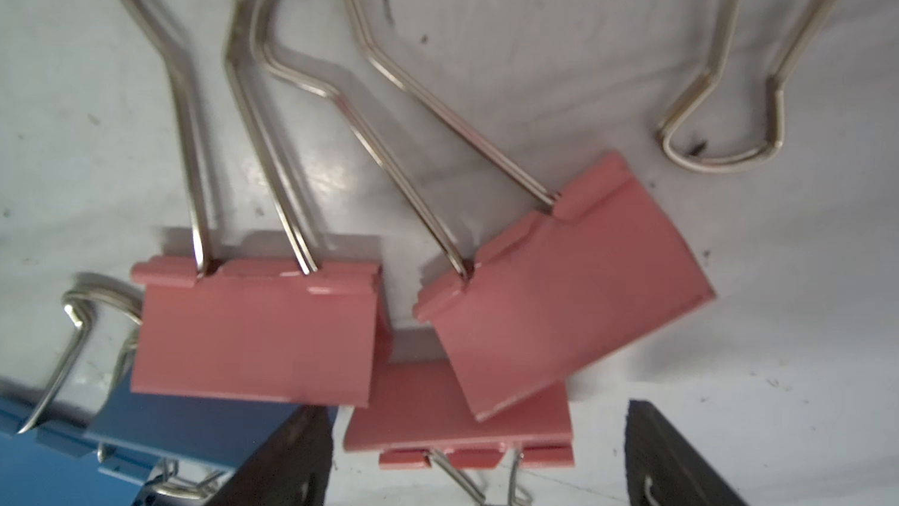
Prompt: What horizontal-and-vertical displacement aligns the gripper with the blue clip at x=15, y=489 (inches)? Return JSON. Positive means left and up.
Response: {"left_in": 5.4, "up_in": -1.5}

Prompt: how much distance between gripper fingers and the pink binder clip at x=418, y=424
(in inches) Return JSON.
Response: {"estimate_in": 0.6}

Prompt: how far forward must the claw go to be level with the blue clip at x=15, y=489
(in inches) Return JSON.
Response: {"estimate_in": 0.2}

